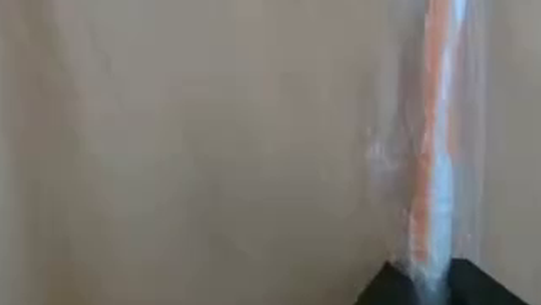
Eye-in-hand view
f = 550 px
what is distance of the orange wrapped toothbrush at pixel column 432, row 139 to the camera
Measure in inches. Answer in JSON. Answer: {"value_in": 4.0}
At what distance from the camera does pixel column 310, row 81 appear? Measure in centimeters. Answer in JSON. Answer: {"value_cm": 10.2}
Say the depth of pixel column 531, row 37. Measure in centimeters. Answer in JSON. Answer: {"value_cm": 11.3}
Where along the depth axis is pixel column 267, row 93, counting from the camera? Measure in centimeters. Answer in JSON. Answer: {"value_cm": 10.1}
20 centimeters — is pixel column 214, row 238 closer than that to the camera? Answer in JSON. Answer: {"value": true}
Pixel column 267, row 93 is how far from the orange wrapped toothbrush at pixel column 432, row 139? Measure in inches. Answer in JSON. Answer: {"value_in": 1.3}
